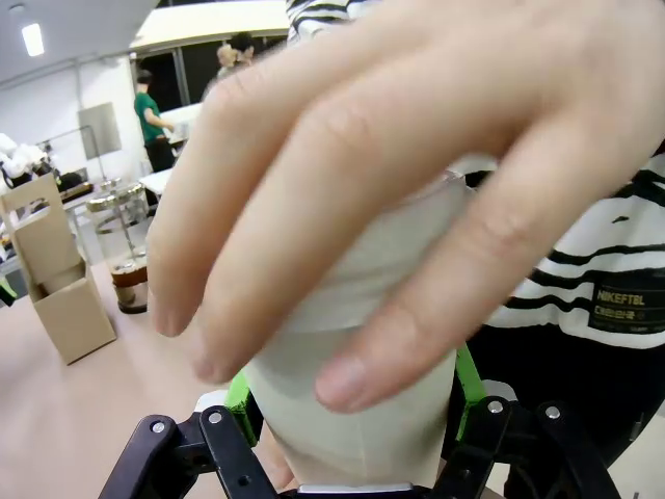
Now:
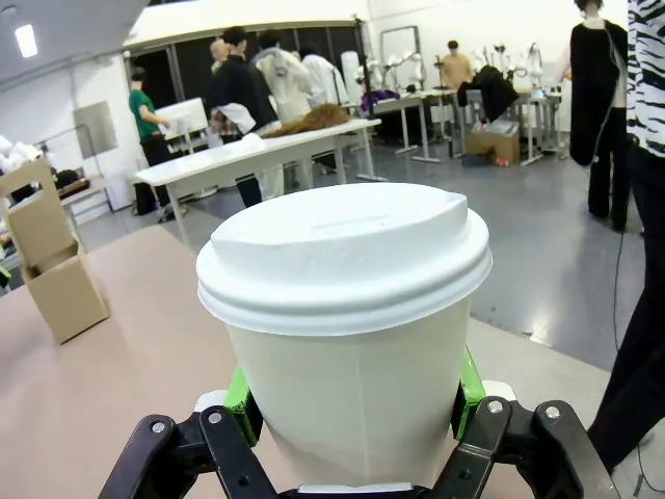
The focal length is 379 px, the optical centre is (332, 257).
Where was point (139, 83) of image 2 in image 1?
[145, 86]
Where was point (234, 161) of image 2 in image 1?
hidden
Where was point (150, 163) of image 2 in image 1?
[153, 167]
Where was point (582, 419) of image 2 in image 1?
hidden
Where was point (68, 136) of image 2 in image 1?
[72, 137]
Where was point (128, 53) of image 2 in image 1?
[134, 55]
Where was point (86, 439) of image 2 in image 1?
[99, 468]
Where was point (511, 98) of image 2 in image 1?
hidden
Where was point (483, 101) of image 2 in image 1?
hidden
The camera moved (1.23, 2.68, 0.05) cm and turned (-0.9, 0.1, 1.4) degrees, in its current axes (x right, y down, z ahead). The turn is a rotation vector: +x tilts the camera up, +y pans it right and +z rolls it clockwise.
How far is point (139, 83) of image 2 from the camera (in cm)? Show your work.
Match in image 1: (145, 86)
Lens distortion: too large to triangulate
Estimated depth ~ 349.8 cm
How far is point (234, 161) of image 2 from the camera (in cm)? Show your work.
Match in image 1: hidden, so can't triangulate
Estimated depth ~ 147.2 cm
